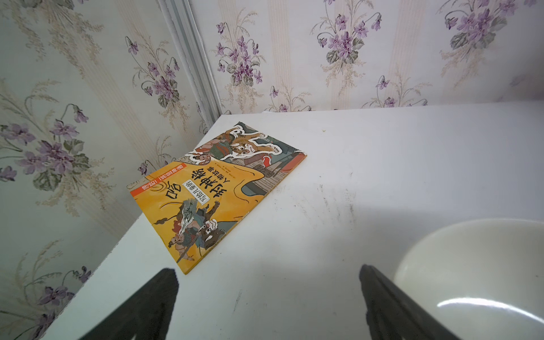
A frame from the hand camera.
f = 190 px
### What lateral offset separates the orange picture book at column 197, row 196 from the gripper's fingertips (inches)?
Roughly 4.0 in to the left.

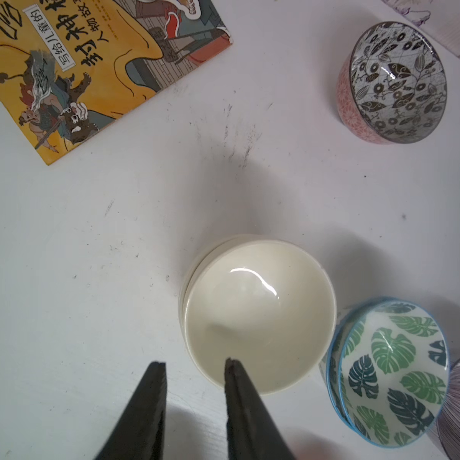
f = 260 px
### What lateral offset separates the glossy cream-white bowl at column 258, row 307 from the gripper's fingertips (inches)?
Roughly 2.3 in to the right.

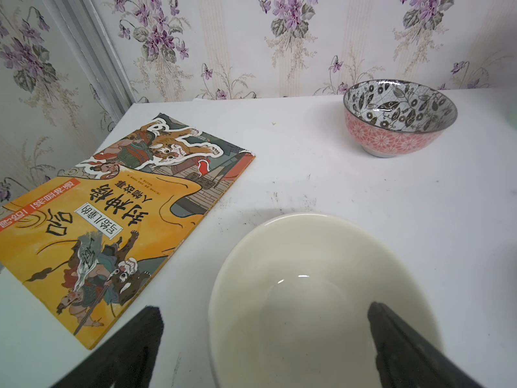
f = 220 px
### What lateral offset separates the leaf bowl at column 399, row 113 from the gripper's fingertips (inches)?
Roughly 7.1 in to the right.

